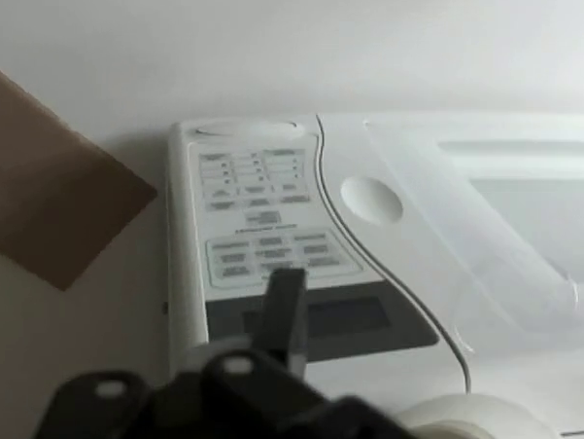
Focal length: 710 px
camera range to the microwave seen at 412,255 (centimetres): 32.5
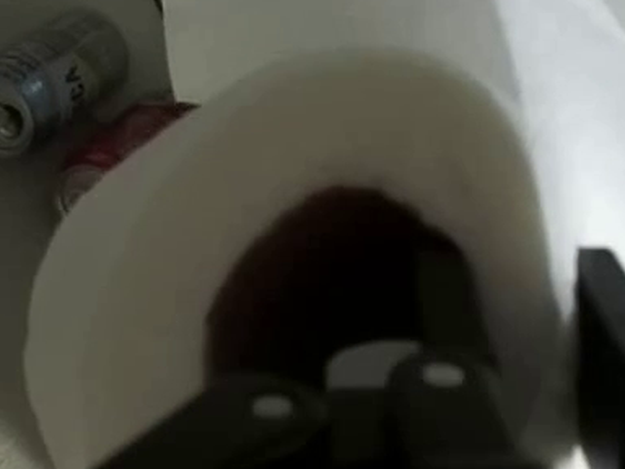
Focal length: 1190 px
camera range to the spot at pixel 56,39 (centimetres): 76.8
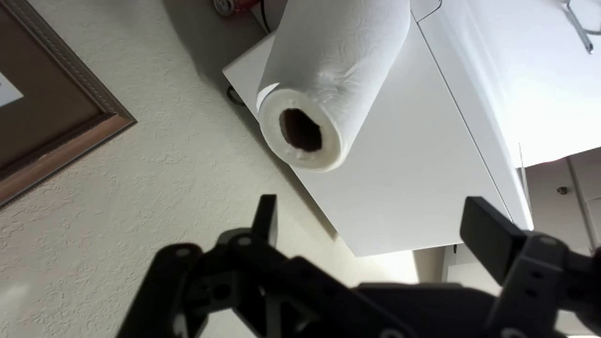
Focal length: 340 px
camera range to the roll seen at 342,60 (centimetres): 31.2
